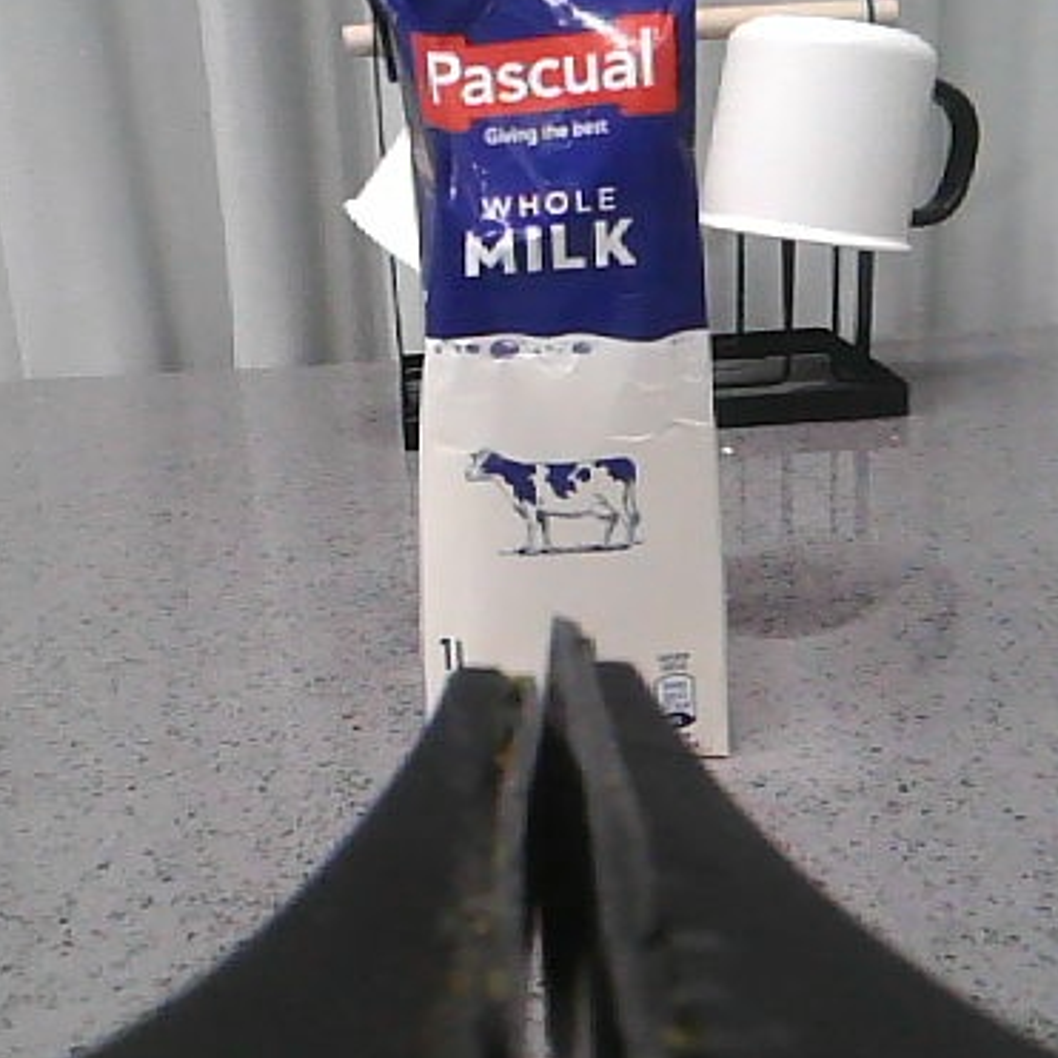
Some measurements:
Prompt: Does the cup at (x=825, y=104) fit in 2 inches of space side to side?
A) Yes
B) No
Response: B

